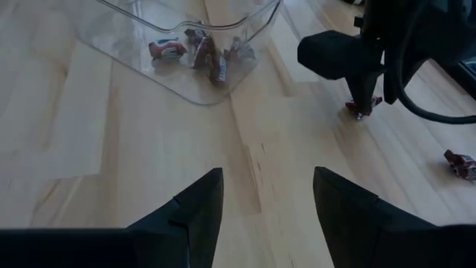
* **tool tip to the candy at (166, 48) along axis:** 224 millimetres
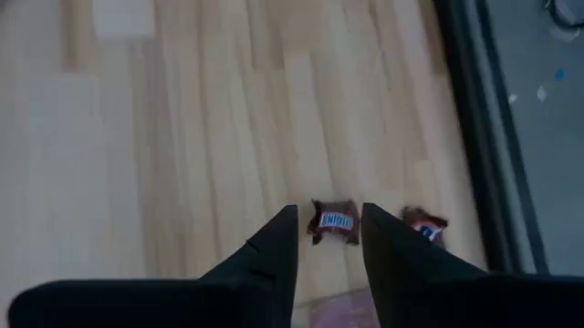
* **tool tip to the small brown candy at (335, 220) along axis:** 89 millimetres
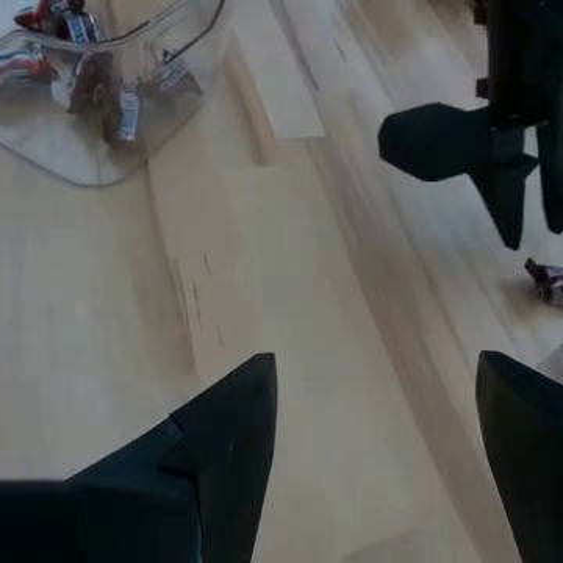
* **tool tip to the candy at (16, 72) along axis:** 243 millimetres
